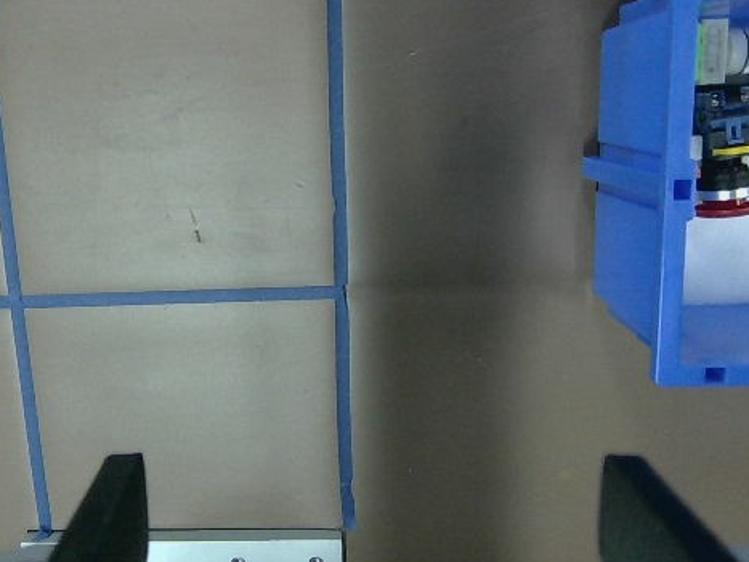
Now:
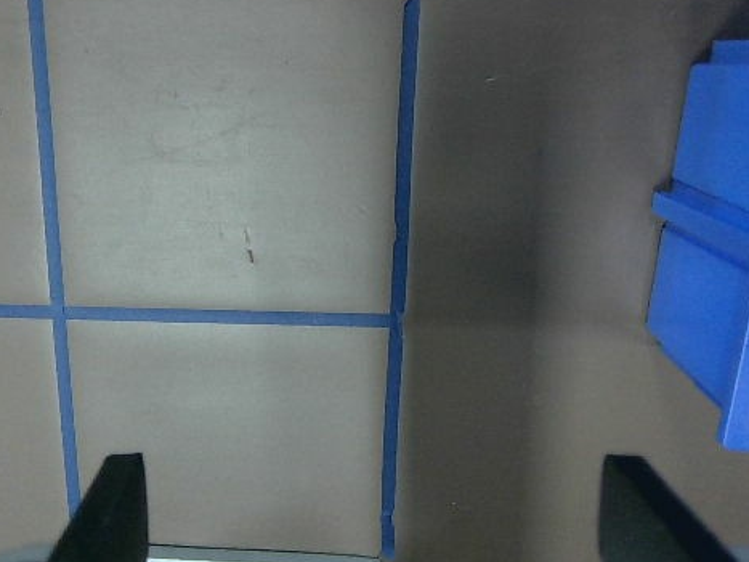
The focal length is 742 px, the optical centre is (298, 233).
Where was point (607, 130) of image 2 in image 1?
[526, 96]
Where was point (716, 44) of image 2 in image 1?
[621, 9]
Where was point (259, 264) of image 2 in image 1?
[206, 243]
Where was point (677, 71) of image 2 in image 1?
[589, 37]
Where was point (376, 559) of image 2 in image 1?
[337, 531]
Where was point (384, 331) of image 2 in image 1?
[330, 302]
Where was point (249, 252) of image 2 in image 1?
[196, 232]
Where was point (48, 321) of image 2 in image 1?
[6, 311]
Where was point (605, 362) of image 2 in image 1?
[544, 321]
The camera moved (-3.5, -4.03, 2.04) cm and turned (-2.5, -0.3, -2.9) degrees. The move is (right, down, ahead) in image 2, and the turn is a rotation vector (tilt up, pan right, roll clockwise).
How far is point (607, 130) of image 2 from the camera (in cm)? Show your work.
In image 1: (526, 96)
Lens distortion: small
With the camera's turn undone = (526, 96) rotated by (2.5, 0.3, 2.9) degrees = (540, 74)
Parallax in x = 540 - 607 = -67 px
Pixels from centre = 540 - 298 = 242 px
Depth = (focal length * move right - pixels from centre * move ahead) / parallax = (742 * (-3.5) - 242 * 2.04) / (-67) = (-2597 - 493.68) / (-67) = -3090.68 / (-67) = 46.1 cm
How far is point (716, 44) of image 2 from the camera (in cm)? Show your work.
In image 1: (621, 9)
Lens distortion: small
With the camera's turn undone = (621, 9) rotated by (2.5, 0.3, 2.9) degrees = (642, -10)
Parallax in x = 642 - 716 = -74 px
Pixels from centre = 642 - 298 = 344 px
Depth = (focal length * move right - pixels from centre * move ahead) / parallax = (742 * (-3.5) - 344 * 2.04) / (-74) = (-2597 - 701.76) / (-74) = -3298.76 / (-74) = 44.6 cm
